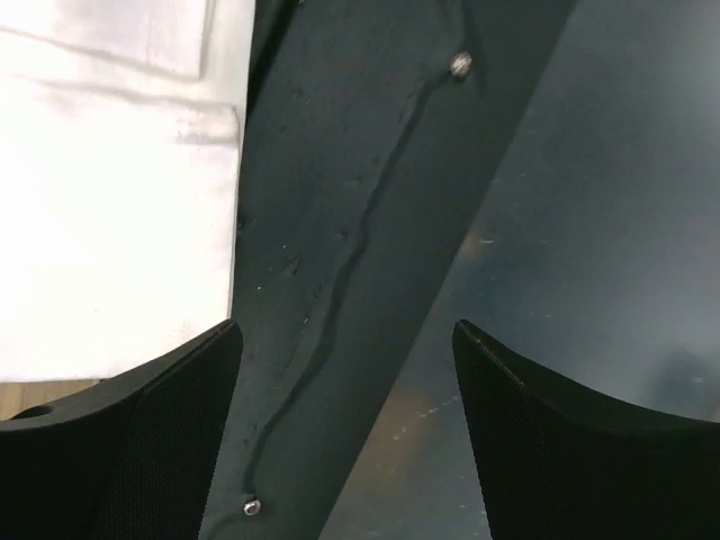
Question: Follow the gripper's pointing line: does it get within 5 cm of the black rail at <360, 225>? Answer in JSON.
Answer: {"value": true}

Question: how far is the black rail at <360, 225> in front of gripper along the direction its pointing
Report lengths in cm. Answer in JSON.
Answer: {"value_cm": 7.2}

